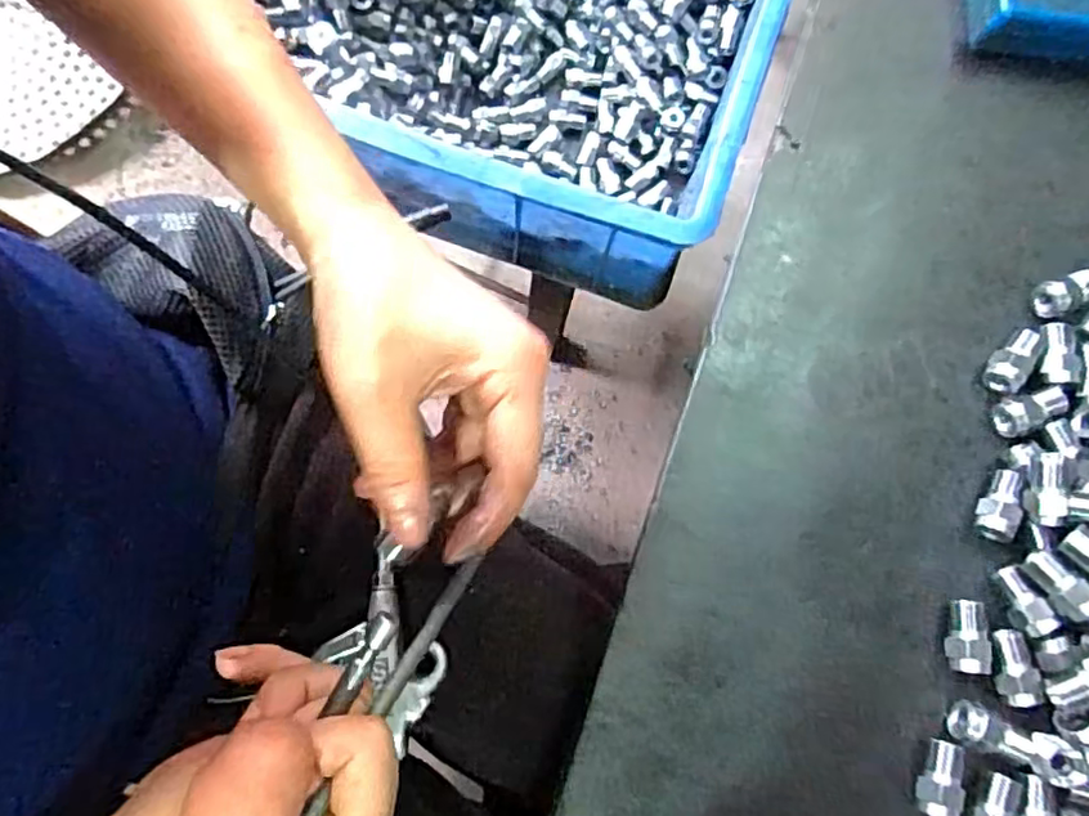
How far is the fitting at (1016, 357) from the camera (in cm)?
34.5
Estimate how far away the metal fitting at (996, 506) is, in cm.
32.7
